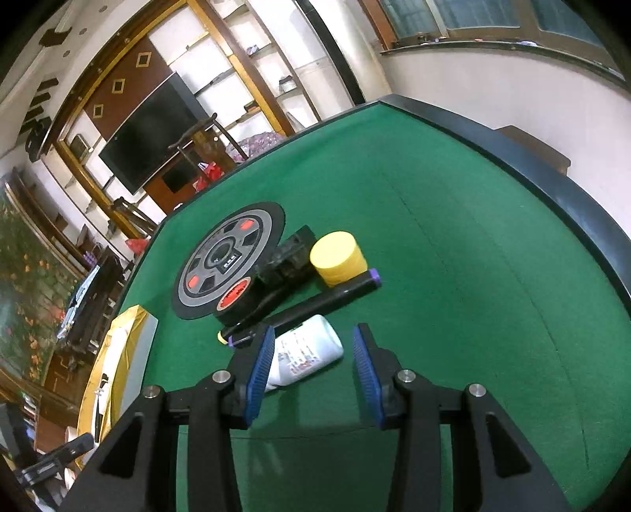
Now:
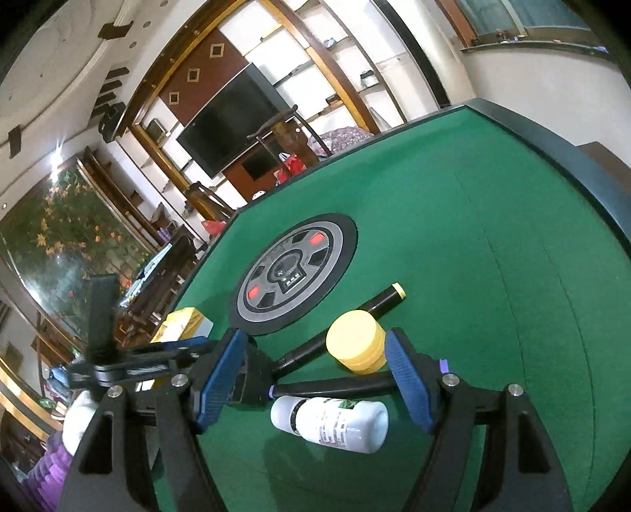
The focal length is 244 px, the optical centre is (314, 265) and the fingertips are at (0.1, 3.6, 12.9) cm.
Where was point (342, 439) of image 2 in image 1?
[311, 353]
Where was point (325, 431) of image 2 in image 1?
[294, 357]
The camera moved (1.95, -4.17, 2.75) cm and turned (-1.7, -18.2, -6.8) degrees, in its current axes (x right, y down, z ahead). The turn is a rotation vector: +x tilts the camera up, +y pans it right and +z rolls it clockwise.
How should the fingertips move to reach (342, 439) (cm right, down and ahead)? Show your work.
Same point in image 1: (311, 353)
Lens distortion: too large to triangulate
Depth: about 11.3 cm
Right of the camera: about 1.6 cm
Down from the camera: about 10.0 cm
From the fingertips = (right, down, depth) - fingertips = (1.6, 10.0, 11.3) - (0.1, 3.6, 12.9) = (1.5, 6.4, -1.6) cm
Would closing now pinch that exact spot? no
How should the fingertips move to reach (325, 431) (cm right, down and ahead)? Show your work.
Same point in image 1: (294, 357)
Lens distortion: too large to triangulate
Depth: about 11.9 cm
Right of the camera: about 0.6 cm
Down from the camera: about 9.9 cm
From the fingertips = (right, down, depth) - fingertips = (0.6, 9.9, 11.9) - (0.1, 3.6, 12.9) = (0.5, 6.3, -1.0) cm
Would closing now pinch that exact spot? no
